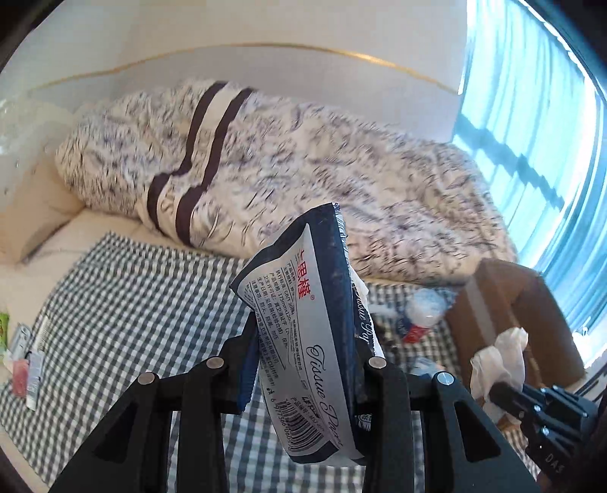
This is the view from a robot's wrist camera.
the point at (169, 332) z-depth	313mm
the point at (425, 115) z-depth	871mm
the point at (492, 301) z-depth	253mm
